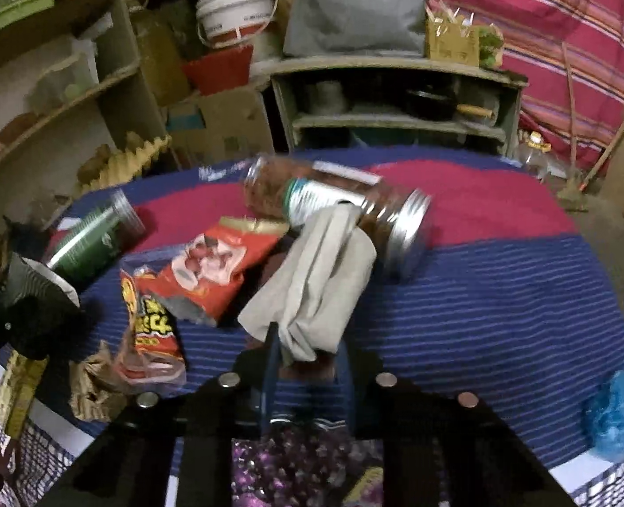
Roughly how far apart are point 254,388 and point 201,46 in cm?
112.8

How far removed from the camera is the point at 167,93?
69.3cm

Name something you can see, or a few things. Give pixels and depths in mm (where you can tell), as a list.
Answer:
- green-label bottle [92,241]: 211 mm
- orange wrapper [150,325]: 158 mm
- jar [320,196]: 173 mm
- crumpled brown paper [92,388]: 109 mm
- black cup [39,294]
- red snack bag [212,272]: 177 mm

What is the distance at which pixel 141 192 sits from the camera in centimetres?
31.4

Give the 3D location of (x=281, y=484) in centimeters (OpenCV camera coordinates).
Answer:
(-1.4, 10.9, 9.5)

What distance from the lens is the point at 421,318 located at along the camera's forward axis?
0.504 feet

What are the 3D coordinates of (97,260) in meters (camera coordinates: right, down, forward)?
(-0.222, 0.006, 0.220)

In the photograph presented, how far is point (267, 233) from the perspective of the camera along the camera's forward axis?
0.20m

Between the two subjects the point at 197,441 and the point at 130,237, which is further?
the point at 130,237

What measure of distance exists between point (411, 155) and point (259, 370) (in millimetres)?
255

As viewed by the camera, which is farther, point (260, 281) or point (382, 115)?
point (382, 115)

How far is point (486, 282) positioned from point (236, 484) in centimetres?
19.4

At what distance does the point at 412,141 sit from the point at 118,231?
92.9 cm

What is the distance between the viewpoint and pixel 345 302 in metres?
0.12

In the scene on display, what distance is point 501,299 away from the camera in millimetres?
147

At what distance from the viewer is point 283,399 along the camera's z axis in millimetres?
132

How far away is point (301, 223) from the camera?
187 mm

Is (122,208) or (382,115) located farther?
(382,115)
